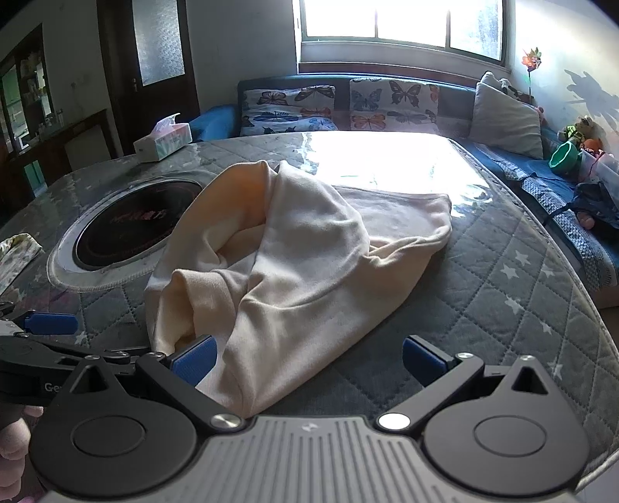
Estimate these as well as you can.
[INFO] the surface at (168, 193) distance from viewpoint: 43 cm
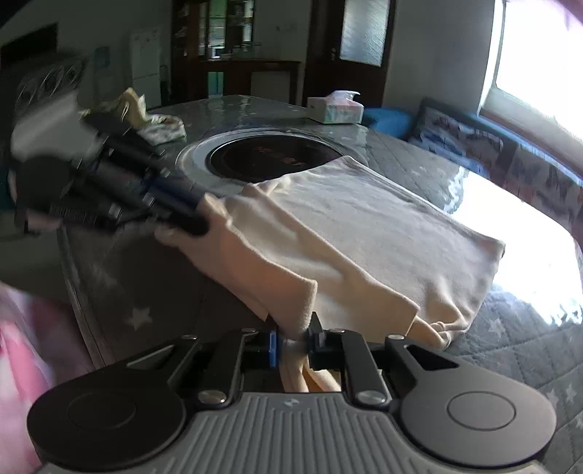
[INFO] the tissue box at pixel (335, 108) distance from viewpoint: 59 cm
